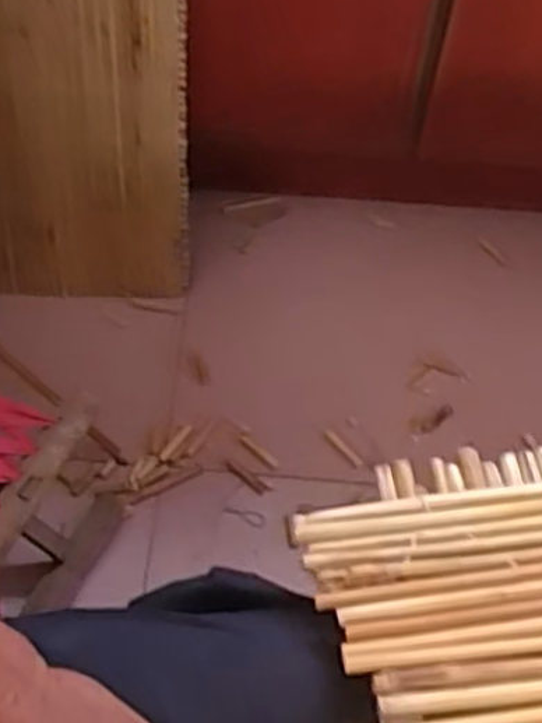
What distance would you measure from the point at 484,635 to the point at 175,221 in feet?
2.253

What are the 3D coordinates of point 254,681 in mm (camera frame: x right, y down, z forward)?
(-9, 162, 478)

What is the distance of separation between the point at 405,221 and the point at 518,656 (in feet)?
2.746

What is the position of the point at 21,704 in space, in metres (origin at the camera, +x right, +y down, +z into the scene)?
(-0.122, 0.166, 0.454)

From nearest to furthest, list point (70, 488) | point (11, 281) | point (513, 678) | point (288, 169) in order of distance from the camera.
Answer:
point (513, 678), point (70, 488), point (11, 281), point (288, 169)

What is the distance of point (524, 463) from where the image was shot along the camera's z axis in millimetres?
534

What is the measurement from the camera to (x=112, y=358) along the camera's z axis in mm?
1129

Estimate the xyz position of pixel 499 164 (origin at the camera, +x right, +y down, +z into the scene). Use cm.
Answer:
(28.7, -24.9, 112.4)

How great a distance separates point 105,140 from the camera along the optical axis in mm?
998

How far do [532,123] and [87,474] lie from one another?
2.159 feet

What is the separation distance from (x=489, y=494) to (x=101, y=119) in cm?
66.3

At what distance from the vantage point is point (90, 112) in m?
0.982

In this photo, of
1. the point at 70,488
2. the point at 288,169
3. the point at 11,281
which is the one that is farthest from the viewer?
the point at 288,169

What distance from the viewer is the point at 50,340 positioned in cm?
112.0

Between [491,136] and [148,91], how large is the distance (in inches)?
16.74

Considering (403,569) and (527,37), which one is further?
(527,37)

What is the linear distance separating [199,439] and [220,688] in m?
0.548

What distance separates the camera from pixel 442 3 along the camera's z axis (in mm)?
1014

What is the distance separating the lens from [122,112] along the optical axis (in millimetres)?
979

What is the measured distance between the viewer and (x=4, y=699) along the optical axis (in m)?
0.449

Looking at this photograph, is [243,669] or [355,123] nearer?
[243,669]

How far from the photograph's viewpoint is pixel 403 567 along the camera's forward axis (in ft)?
1.601

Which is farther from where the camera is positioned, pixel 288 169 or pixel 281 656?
pixel 288 169
